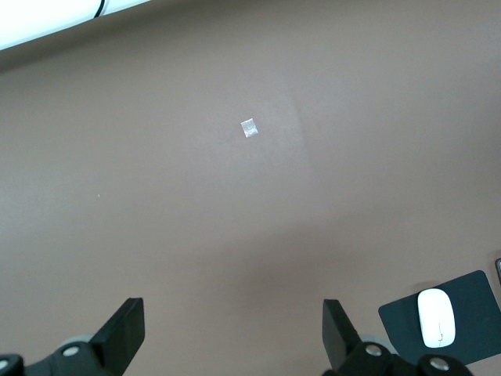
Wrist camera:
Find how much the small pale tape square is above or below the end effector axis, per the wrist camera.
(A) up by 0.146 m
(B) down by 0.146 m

(A) up by 0.146 m

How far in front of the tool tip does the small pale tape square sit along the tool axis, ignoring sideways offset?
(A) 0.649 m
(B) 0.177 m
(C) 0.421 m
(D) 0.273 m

(C) 0.421 m

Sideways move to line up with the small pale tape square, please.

Right by 0.003 m.

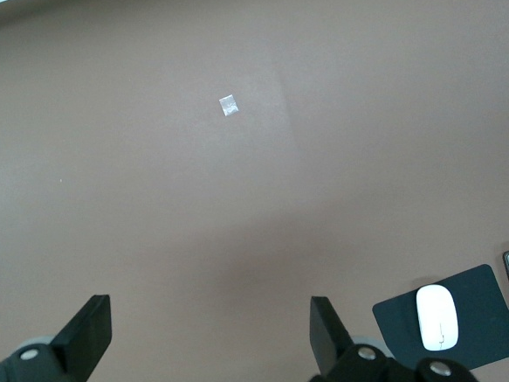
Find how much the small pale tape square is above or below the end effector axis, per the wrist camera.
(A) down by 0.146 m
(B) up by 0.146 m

(B) up by 0.146 m

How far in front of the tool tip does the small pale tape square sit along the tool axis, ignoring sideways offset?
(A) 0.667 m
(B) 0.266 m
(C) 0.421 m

(C) 0.421 m

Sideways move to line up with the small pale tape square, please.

Right by 0.003 m.

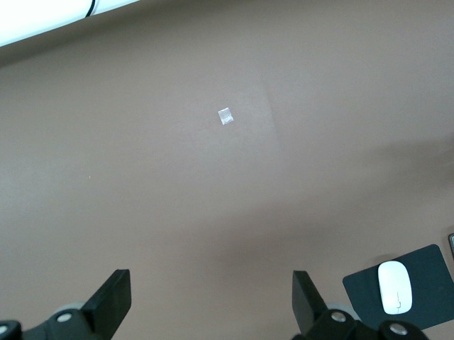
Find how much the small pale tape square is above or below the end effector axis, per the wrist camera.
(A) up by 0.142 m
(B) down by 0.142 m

(A) up by 0.142 m

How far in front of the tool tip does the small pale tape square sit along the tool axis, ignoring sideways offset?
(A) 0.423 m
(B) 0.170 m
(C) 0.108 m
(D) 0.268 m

(A) 0.423 m

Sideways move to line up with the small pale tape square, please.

Right by 0.003 m.

